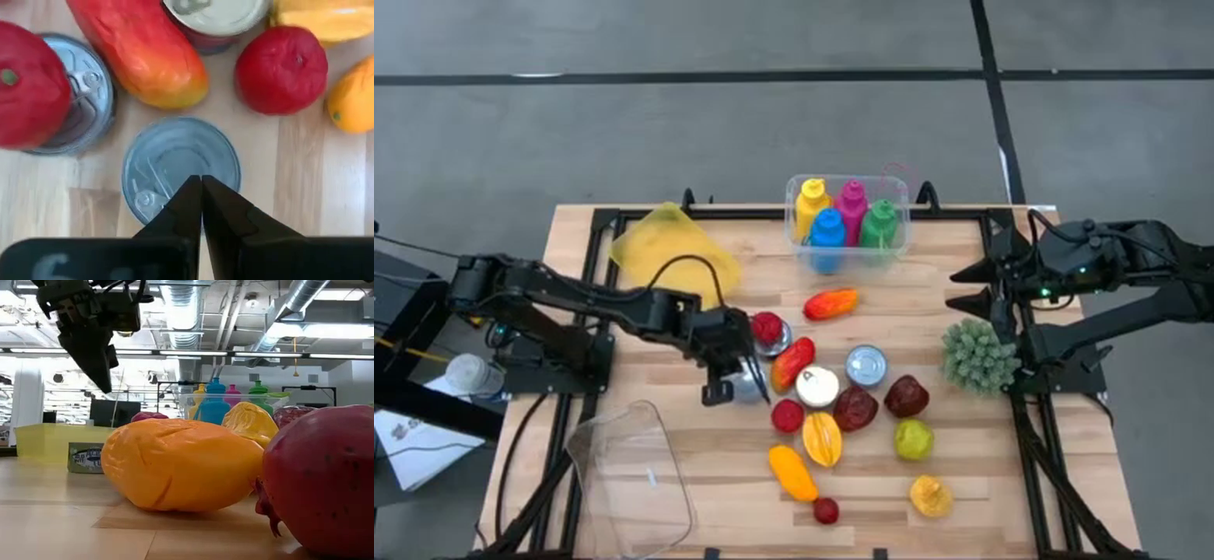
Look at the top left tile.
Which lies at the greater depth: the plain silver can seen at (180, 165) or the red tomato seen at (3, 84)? the plain silver can
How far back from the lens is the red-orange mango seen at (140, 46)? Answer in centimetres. 16 cm
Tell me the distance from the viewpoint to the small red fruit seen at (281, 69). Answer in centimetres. 17 cm
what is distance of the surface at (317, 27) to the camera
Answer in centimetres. 20 cm
